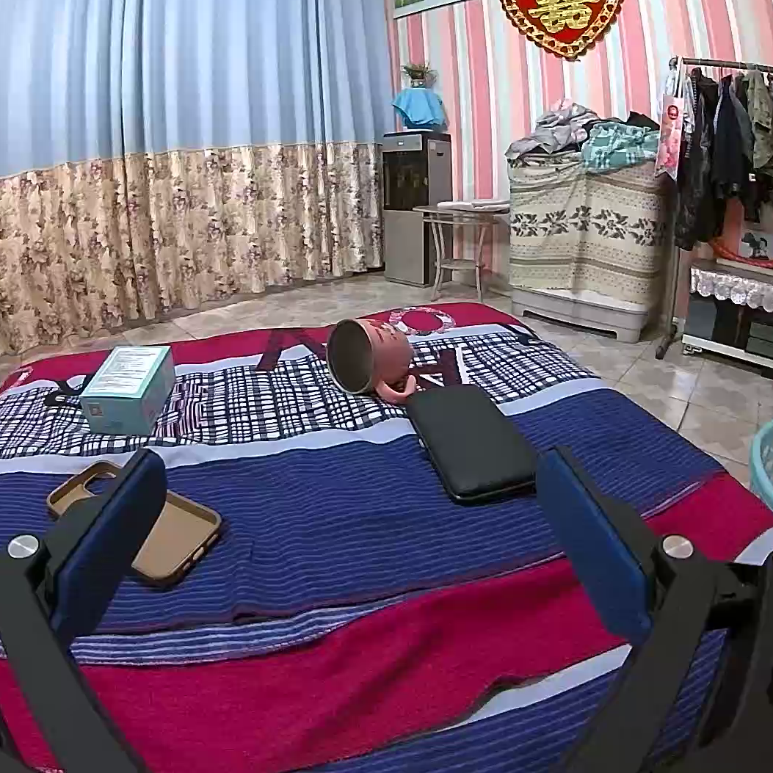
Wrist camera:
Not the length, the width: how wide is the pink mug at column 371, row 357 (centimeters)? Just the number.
9.2
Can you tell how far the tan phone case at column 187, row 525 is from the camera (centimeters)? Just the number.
29.0
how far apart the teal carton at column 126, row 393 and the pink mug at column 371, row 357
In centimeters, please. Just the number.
24.2
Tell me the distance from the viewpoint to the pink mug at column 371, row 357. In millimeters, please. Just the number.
448
